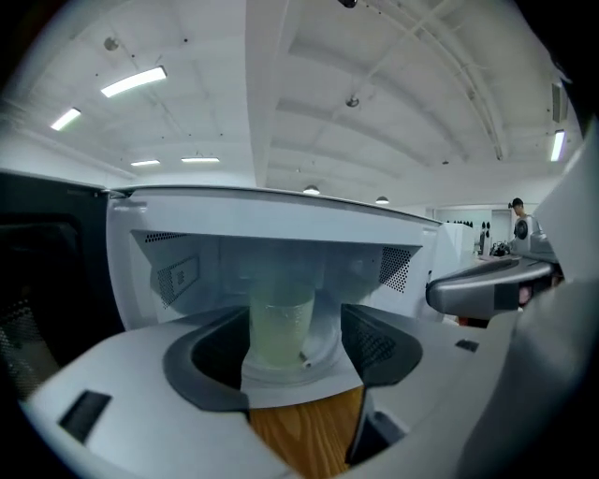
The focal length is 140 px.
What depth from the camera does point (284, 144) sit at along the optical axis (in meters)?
4.40

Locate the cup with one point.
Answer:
[280,327]

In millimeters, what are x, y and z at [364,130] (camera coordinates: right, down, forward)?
(1904, -3155, 3336)

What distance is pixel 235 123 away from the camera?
10.773 ft

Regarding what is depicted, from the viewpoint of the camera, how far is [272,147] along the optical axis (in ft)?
14.96

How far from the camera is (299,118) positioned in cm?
317.0

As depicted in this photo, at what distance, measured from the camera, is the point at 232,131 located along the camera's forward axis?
358.6 centimetres

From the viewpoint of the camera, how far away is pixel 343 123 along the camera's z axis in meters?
3.23

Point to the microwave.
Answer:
(186, 271)

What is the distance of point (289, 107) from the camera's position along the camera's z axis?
9.100 ft

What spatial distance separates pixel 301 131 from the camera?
3.69 m
